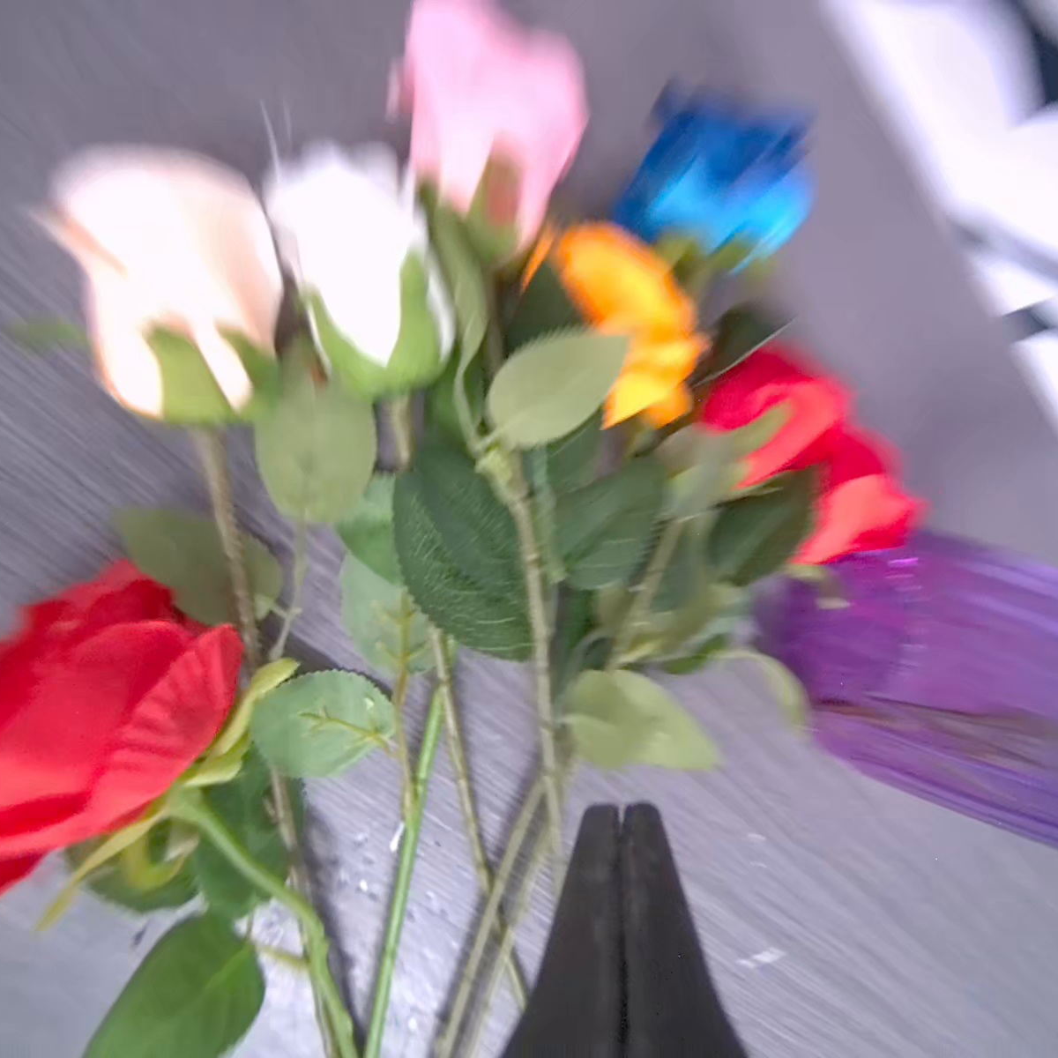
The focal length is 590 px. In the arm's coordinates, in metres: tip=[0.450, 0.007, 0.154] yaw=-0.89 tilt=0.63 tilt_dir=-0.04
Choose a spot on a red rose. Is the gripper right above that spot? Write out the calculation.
Red rose: pixel (61, 725)
Where the gripper would land: (454, 659)
Error right in the image ~ -0.093 m
Error up in the image ~ 0.007 m (measured parallel to the ground, though from here the point appears below the landing spot)
Image right, in the arm's axes = (cos(yaw), sin(yaw)) = (cos(-0.89), sin(-0.89)) = (0.629, -0.777)
Image up, in the arm's axes = (-sin(yaw), cos(yaw)) = (0.777, 0.629)
Move = error right * image right + error up * image up = -0.093 * (0.629, -0.777) + 0.007 * (0.777, 0.629) = (-0.053, 0.077) m
New position = tip + move = (0.450, 0.007) + (-0.053, 0.077) = (0.397, 0.084) m
Length of the move = sqrt((-0.053)**2 + 0.077**2) = 0.093 m
Lined up (within 0.02 m)? 0.093 >= 0.02, so no
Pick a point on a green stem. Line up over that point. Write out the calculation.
Green stem: pixel (190, 809)
Where the gripper would land: (454, 659)
Error right in the image ~ -0.075 m
Error up in the image ~ -0.026 m
Image right, in the arm's axes = (cos(yaw), sin(yaw)) = (cos(-0.89), sin(-0.89)) = (0.629, -0.777)
Image up, in the arm's axes = (-sin(yaw), cos(yaw)) = (0.777, 0.629)
Move = error right * image right + error up * image up = -0.075 * (0.629, -0.777) + (-0.026) * (0.777, 0.629) = (-0.067, 0.042) m
New position = tip + move = (0.450, 0.007) + (-0.067, 0.042) = (0.383, 0.049) m
Length of the move = sqrt((-0.067)**2 + 0.042**2) = 0.079 m
Lined up before the move (within 0.02 m)? 0.079 >= 0.02, so no
